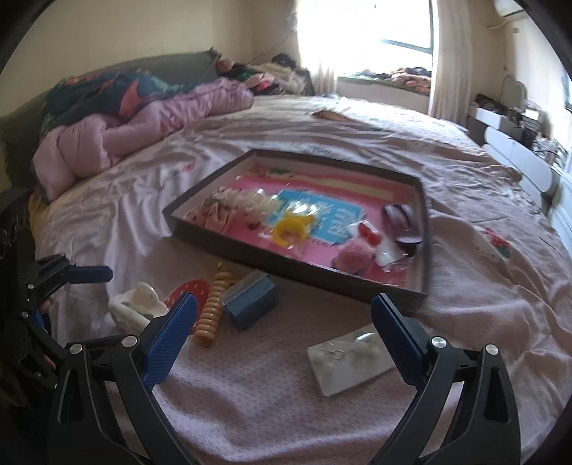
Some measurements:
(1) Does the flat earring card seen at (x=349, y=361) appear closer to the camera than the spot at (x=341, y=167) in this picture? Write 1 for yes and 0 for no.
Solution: 1
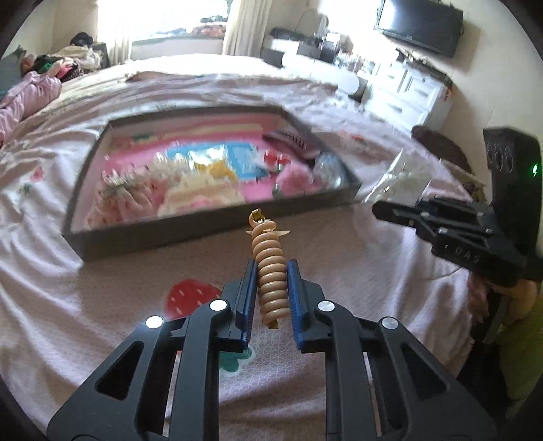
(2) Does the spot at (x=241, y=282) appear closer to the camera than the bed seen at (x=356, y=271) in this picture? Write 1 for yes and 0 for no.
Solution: 1
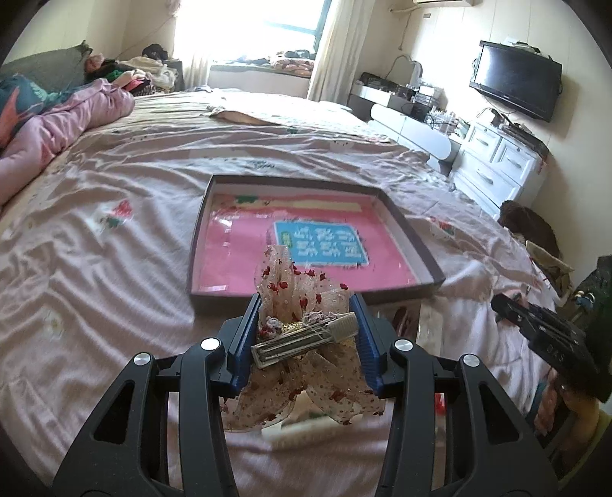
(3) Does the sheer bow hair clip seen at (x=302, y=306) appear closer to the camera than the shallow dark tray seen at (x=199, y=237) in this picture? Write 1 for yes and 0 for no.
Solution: 1
